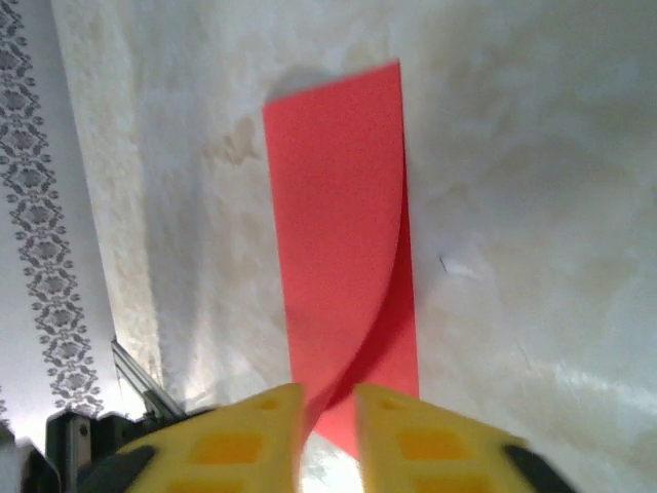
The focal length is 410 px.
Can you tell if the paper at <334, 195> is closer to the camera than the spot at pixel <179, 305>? Yes.
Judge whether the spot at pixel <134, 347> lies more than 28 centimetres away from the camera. Yes.
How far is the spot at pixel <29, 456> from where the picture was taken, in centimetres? ~14.4 centimetres.
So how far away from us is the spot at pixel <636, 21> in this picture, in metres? ~0.098 metres.
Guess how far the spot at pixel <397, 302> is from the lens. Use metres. ~0.176 metres.
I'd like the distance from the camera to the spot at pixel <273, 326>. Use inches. ~10.4 inches.
